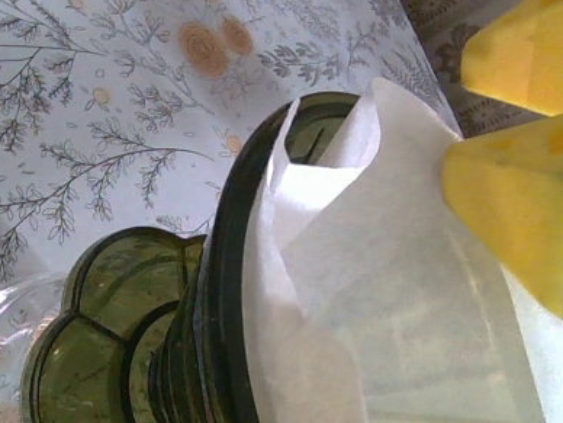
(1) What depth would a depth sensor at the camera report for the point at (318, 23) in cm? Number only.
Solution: 49.0
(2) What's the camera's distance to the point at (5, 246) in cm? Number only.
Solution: 22.7
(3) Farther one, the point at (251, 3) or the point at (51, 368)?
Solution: point at (251, 3)
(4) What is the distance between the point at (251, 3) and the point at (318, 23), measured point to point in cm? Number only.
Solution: 8.2
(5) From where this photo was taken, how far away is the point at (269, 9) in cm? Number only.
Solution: 44.2
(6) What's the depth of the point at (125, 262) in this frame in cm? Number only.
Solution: 15.1
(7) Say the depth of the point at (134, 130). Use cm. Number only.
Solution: 30.2
